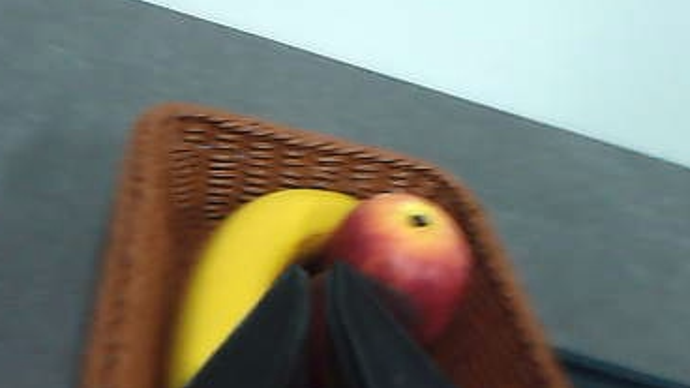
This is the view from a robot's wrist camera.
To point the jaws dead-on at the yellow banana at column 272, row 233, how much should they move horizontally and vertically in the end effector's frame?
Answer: 0.9 inches to the left / 5.2 inches down.
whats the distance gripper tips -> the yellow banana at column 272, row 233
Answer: About 10.9 inches.
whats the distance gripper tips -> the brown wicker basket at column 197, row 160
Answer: About 13.2 inches.
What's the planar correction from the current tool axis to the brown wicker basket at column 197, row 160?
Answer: 2.6 inches to the left / 4.9 inches down.
